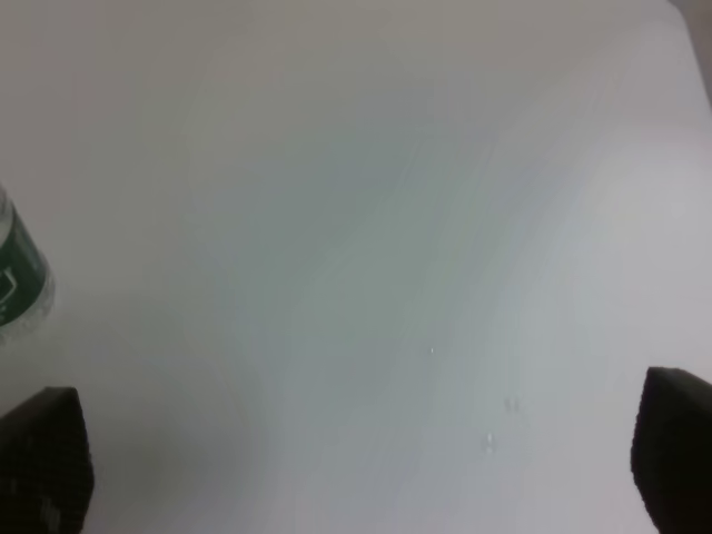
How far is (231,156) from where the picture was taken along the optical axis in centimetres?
44.0

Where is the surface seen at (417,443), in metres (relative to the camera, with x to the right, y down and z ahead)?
(0.030, 0.089, 0.345)

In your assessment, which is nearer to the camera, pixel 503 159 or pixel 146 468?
pixel 146 468

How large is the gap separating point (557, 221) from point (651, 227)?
2.33 inches

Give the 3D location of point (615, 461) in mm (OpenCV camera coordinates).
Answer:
(130, 98, 346)

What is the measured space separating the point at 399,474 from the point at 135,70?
0.328 metres

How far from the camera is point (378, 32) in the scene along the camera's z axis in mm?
519

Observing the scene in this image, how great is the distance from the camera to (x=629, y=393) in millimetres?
367

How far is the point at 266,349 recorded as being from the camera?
369 mm

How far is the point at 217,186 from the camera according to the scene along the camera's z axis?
1.399 ft

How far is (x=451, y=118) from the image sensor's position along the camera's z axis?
473 mm

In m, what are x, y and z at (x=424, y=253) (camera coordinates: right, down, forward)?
(0.040, -0.009, 0.410)

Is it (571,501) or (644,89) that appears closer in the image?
(571,501)

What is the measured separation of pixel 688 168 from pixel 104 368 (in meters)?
0.390

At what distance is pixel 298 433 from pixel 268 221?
0.135 metres

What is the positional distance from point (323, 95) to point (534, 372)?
0.239 m

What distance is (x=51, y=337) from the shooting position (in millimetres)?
364

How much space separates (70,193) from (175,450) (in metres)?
0.178

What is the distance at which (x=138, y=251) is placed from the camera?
0.398 m

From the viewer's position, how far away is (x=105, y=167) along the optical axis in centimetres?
42.8

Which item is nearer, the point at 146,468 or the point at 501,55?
the point at 146,468
